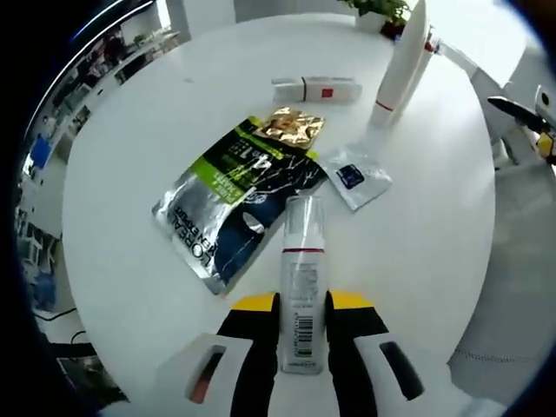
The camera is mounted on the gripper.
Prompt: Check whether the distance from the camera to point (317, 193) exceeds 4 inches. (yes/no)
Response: yes

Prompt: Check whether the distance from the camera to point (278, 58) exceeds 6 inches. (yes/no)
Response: yes

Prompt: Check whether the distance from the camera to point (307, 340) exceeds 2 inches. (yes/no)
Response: yes

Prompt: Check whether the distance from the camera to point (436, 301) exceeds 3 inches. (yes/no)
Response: yes

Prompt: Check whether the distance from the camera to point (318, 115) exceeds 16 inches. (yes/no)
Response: no

